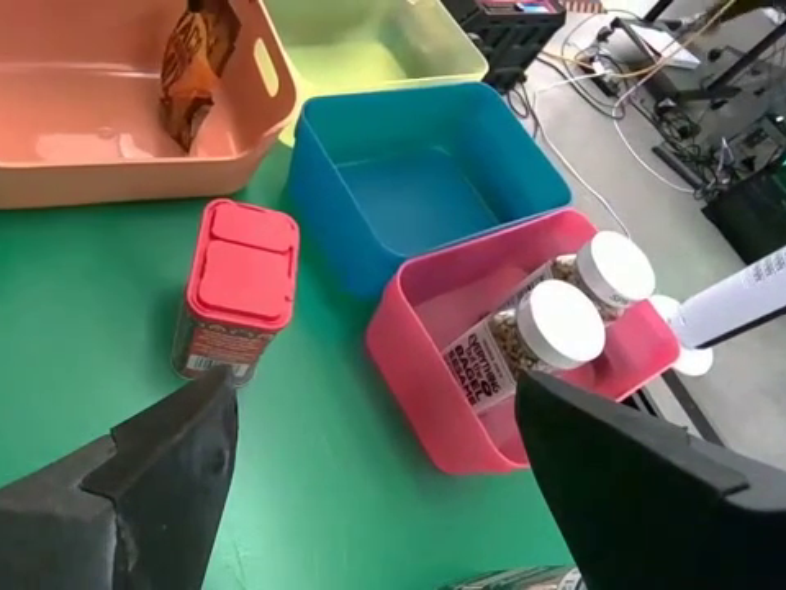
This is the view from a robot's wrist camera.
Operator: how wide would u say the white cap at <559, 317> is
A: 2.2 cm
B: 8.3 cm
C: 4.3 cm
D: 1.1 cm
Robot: C: 4.3 cm
